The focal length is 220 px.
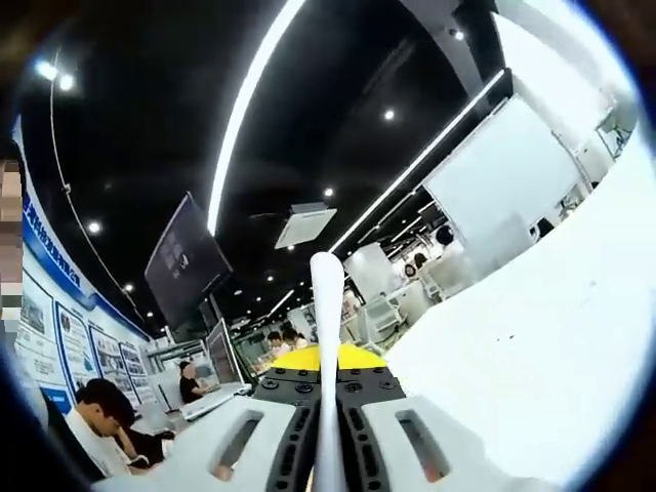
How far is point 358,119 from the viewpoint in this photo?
2610 millimetres

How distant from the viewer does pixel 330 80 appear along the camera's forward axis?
1893 mm

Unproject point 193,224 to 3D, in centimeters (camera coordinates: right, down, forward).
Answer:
(-49.2, -8.8, 67.2)

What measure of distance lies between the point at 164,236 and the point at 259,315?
5103 millimetres

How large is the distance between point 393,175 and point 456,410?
15.242 feet

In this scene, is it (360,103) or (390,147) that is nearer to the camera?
(360,103)

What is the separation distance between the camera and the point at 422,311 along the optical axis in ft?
10.848

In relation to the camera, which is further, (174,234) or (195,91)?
(195,91)

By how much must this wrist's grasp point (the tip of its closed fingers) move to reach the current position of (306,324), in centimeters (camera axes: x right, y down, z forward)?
(-53.1, 175.3, 482.2)

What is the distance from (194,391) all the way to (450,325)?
3.337 meters

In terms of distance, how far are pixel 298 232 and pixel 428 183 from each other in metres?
2.753

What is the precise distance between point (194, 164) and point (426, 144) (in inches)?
162.12

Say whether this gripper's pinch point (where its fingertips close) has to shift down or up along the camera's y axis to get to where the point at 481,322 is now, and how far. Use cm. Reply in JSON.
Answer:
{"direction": "down", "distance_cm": 13.6}

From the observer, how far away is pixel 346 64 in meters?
1.747

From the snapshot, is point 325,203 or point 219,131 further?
point 325,203

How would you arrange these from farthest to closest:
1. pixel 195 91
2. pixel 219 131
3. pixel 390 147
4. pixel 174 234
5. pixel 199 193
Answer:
pixel 390 147 > pixel 199 193 > pixel 219 131 > pixel 195 91 > pixel 174 234

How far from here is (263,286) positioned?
522.0 cm

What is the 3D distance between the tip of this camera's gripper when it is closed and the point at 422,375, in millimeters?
408

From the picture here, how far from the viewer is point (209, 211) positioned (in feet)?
6.951

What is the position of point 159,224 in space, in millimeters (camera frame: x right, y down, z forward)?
(-2321, -331, 2281)

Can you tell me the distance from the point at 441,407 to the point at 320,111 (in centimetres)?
281.6

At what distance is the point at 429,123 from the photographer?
319.4 cm

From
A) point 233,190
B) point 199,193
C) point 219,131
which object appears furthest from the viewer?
point 233,190

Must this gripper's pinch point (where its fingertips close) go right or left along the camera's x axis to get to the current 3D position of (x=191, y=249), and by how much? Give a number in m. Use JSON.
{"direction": "left", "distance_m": 0.522}

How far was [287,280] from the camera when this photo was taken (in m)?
5.594

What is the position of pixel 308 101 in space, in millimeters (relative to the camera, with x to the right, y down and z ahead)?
(-237, -1690, 2057)

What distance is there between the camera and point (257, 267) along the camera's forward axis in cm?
481.5
